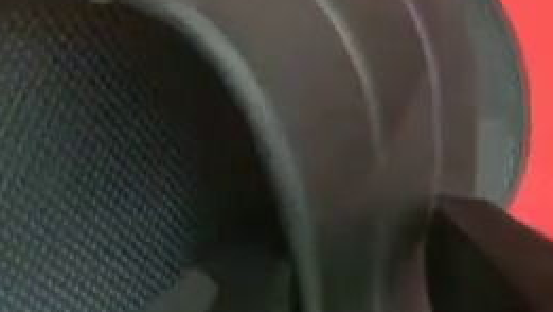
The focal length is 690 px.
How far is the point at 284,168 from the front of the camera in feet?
0.260

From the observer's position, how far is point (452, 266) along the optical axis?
8.9cm

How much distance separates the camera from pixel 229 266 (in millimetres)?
75

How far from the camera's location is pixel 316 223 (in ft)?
0.266

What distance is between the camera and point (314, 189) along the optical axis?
0.082 metres

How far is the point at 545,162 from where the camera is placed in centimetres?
19.7
